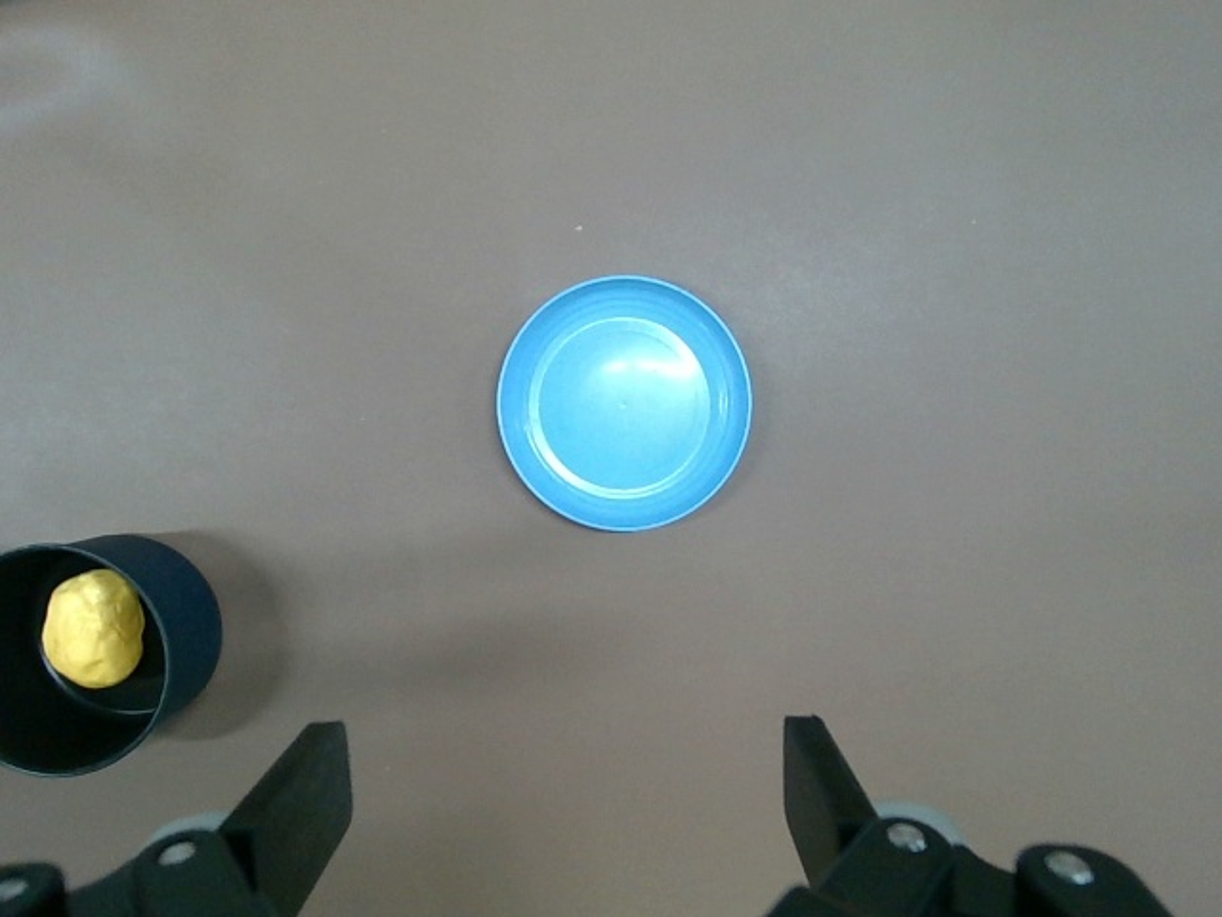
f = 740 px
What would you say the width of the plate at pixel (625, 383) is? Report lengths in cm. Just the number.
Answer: 19.8
